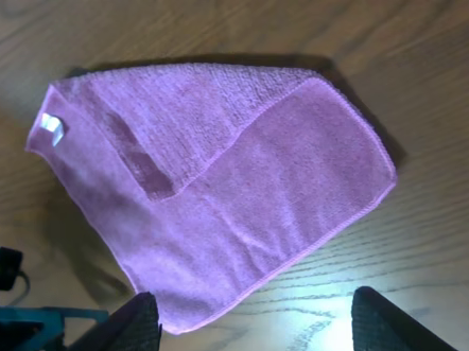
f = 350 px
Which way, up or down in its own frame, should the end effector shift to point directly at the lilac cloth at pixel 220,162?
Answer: down
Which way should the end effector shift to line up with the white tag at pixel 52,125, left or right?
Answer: left
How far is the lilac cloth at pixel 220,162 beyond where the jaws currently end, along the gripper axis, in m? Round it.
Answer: 0.21
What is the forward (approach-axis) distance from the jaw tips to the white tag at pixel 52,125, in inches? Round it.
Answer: 12
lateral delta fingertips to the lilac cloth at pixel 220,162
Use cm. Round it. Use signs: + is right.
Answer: -3
